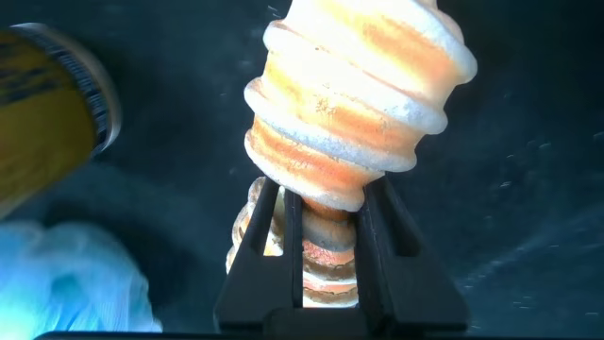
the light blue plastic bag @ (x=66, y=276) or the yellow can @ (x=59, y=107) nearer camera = yellow can
